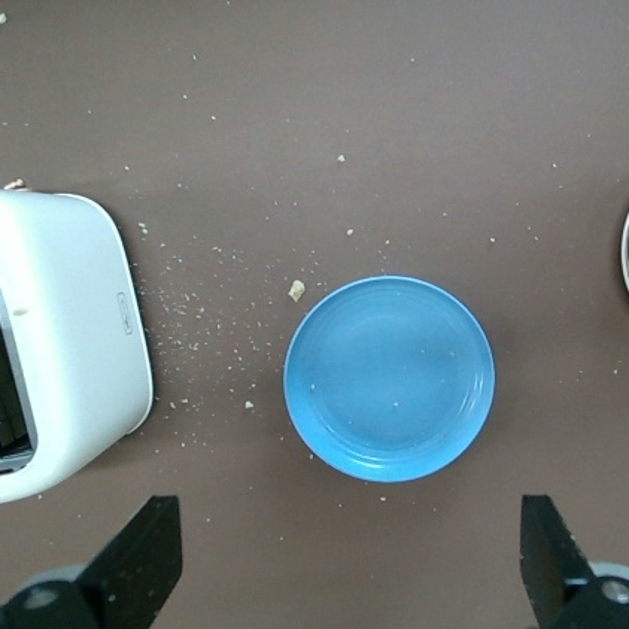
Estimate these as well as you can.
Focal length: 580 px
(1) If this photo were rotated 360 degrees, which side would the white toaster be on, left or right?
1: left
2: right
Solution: 1
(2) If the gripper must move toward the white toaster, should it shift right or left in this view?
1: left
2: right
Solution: 1
